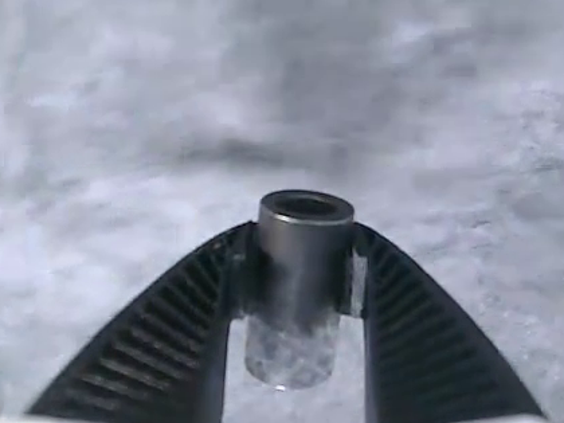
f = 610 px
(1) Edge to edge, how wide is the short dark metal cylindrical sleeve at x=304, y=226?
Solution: roughly 0.7in
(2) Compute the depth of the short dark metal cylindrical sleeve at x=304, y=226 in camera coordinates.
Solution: roughly 4.2in
